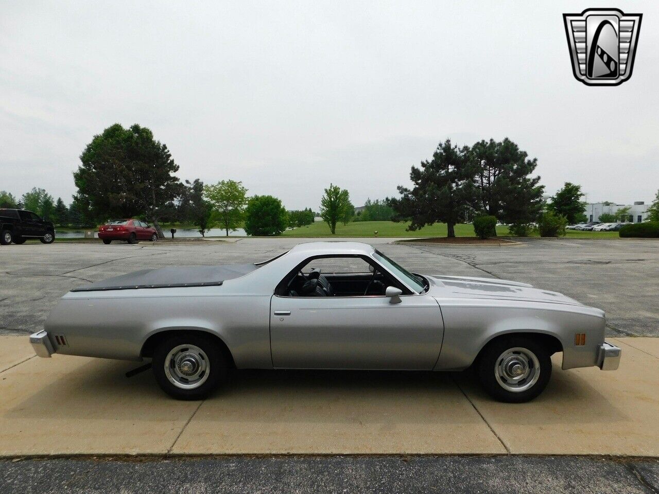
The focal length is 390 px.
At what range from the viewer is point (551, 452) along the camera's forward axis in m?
2.68

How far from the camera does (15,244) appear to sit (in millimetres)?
21047

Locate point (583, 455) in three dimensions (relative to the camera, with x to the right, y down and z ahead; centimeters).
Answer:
(174, 143, 266)

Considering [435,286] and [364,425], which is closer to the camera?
[364,425]

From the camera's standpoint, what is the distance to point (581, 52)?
8.19 metres

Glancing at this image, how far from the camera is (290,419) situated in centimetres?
311

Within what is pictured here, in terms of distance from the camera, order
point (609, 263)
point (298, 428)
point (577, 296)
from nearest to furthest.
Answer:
point (298, 428) < point (577, 296) < point (609, 263)

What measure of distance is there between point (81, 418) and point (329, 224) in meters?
54.5

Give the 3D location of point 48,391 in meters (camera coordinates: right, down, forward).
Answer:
(-2.67, 1.37, 3.68)

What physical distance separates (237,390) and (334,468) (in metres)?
1.43

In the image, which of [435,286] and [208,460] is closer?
[208,460]

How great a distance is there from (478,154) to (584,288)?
23754mm

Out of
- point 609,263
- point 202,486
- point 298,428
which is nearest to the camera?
point 202,486

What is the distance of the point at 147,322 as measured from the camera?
10.8 feet

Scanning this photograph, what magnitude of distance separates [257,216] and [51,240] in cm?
5149

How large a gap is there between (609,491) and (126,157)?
129 ft

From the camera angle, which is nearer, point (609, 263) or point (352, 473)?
point (352, 473)

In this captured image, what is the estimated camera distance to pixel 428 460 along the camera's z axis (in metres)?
2.60

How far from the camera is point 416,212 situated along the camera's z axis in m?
28.2

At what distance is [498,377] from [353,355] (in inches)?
49.3

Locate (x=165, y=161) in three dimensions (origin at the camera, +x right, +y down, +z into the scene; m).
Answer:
(-15.01, -7.80, 35.50)

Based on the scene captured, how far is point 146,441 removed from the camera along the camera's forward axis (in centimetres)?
281

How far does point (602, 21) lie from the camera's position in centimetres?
790
